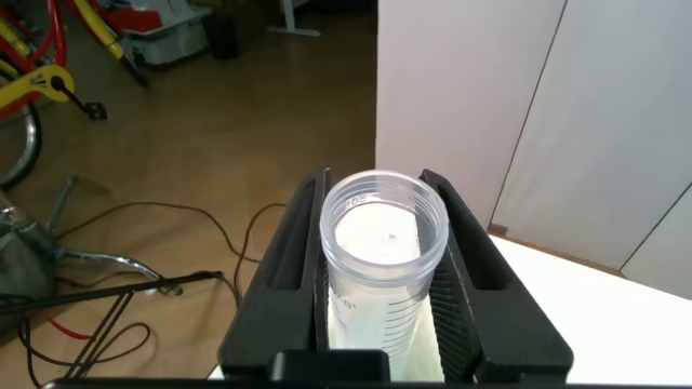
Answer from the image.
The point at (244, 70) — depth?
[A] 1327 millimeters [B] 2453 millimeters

[B] 2453 millimeters

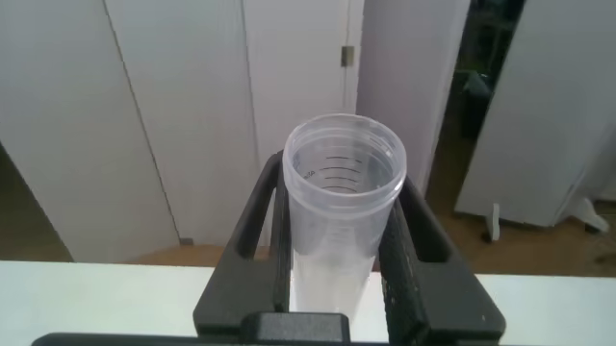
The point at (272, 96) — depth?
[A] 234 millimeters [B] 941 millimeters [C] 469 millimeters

[B] 941 millimeters

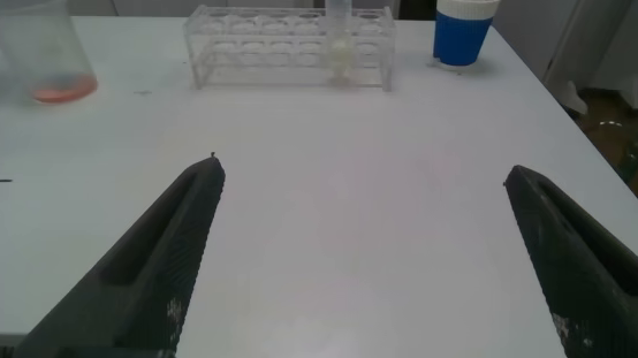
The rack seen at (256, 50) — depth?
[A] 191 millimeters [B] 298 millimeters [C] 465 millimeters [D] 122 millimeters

[C] 465 millimeters

